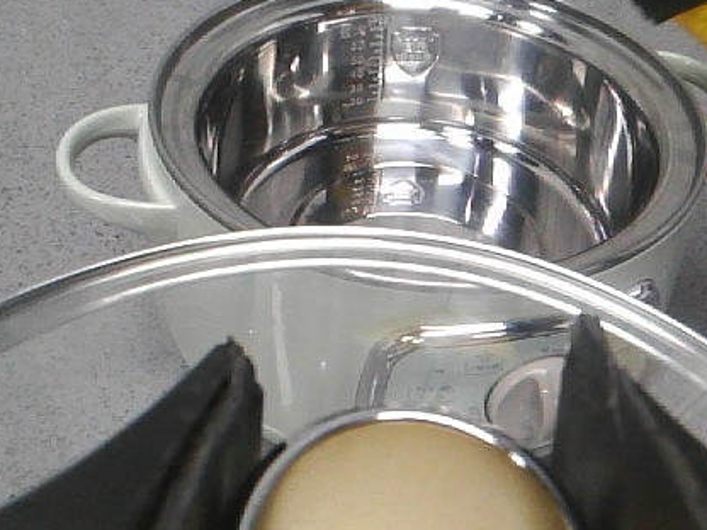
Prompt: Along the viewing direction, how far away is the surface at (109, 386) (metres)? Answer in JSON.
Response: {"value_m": 0.410}

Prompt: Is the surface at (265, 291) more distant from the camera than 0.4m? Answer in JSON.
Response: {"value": false}

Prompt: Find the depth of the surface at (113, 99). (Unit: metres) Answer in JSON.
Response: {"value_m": 0.581}

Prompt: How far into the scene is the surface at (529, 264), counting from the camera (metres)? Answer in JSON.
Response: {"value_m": 0.211}

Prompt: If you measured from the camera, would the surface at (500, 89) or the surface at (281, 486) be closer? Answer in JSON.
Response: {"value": "surface at (281, 486)"}

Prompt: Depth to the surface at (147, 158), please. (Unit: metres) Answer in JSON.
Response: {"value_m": 0.338}

